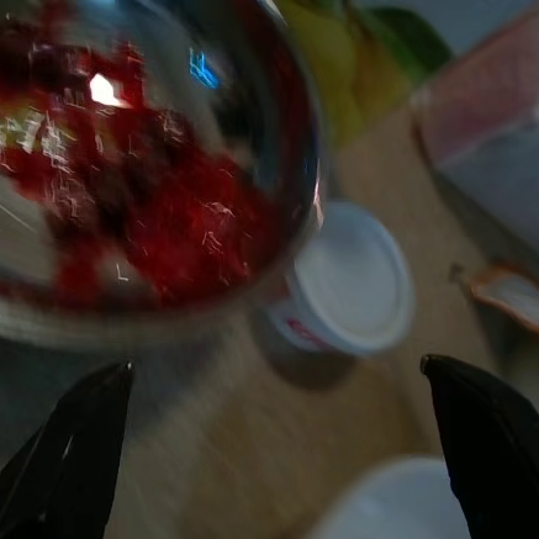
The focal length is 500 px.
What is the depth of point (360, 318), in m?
0.219
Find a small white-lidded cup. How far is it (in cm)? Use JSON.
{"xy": [349, 302], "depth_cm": 21.8}
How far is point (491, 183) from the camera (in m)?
0.336
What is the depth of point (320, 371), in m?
0.249
